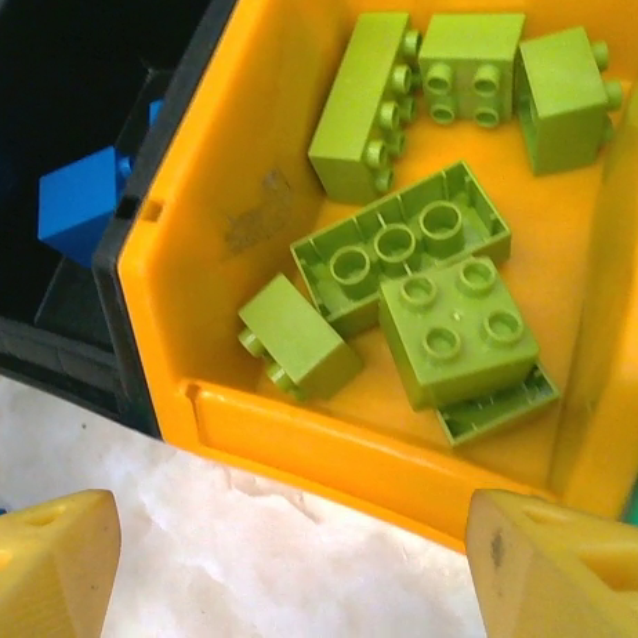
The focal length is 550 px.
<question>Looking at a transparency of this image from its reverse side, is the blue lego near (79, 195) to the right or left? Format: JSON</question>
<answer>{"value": "right"}</answer>
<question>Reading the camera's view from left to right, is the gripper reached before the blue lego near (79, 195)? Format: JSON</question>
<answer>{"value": "no"}</answer>
